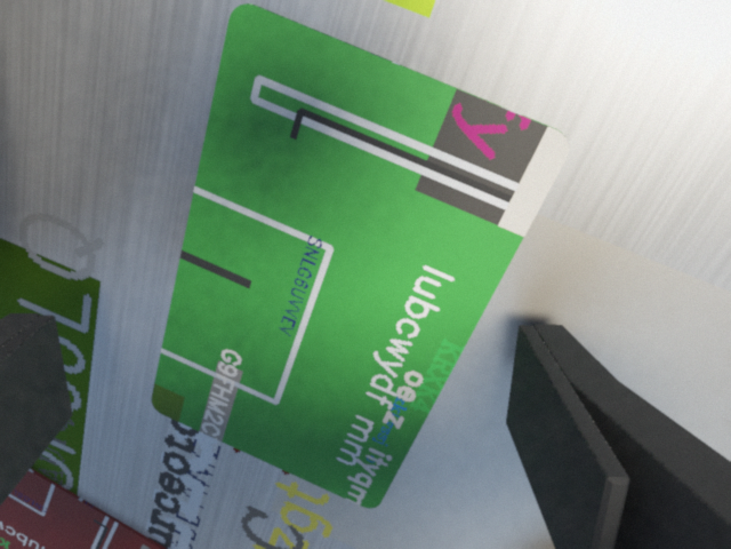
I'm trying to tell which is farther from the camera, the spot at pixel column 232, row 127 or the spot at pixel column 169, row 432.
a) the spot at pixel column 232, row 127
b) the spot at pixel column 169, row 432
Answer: b
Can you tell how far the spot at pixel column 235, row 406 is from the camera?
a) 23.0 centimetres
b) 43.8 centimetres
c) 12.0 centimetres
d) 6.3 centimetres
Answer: c
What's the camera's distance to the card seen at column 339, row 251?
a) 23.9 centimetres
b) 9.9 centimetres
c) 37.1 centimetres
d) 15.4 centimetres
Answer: b
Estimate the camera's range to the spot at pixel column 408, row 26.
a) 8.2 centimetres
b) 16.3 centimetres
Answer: a
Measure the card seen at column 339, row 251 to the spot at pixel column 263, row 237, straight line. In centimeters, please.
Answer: 1.4 centimetres
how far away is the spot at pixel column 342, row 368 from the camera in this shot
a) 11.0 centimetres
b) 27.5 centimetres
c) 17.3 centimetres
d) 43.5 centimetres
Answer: a
